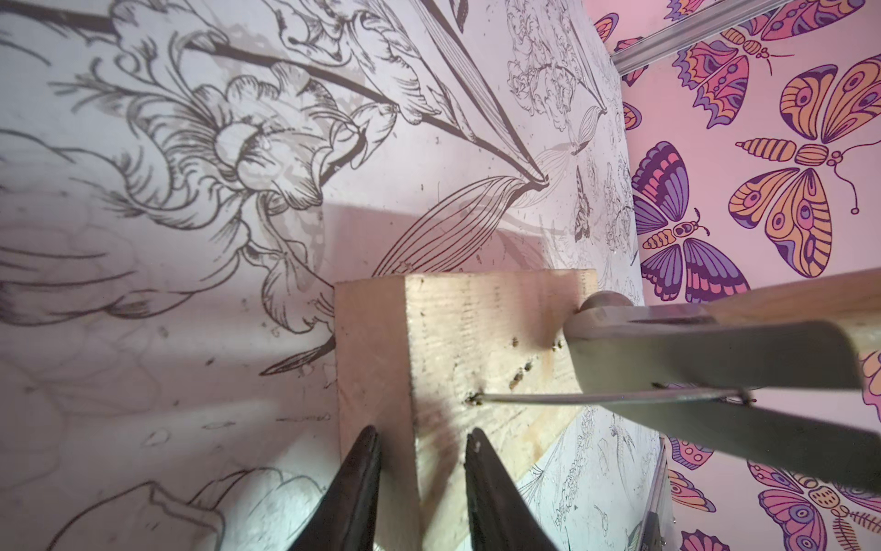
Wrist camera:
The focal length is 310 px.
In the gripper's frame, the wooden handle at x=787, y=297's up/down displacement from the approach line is 0.035 metres up.
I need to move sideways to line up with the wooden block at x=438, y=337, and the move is 0.004 metres right.
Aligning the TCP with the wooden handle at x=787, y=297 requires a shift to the right.
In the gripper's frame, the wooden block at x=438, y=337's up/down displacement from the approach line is 0.027 metres up.
